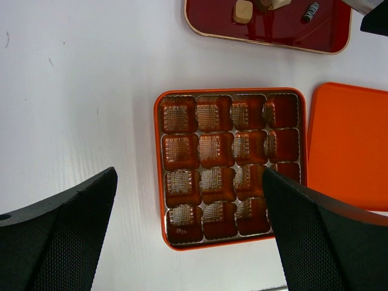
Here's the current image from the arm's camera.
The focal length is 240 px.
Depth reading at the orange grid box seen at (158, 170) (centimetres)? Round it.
26
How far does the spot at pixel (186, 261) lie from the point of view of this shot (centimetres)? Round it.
33
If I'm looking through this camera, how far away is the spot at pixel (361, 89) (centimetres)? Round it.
36
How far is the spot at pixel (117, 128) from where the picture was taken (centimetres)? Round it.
30
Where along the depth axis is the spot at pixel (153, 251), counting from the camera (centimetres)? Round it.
32
